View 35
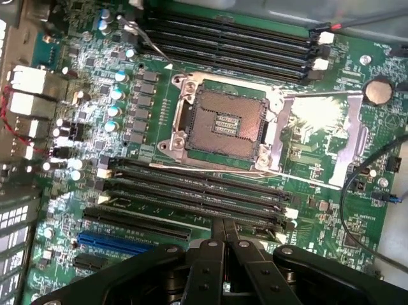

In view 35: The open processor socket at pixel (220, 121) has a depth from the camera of 20.5 centimetres.
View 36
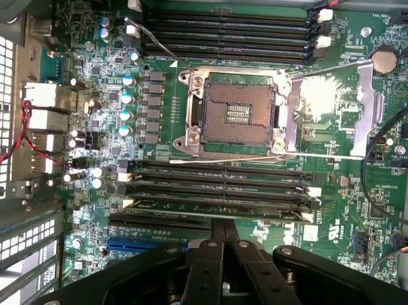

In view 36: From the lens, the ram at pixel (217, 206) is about 20.6 centimetres away.
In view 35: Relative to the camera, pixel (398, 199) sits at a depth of 18.3 centimetres.
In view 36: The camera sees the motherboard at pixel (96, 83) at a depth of 21.2 centimetres.
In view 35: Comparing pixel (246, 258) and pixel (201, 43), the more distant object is pixel (201, 43).
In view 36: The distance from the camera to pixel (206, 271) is 8.4 centimetres.
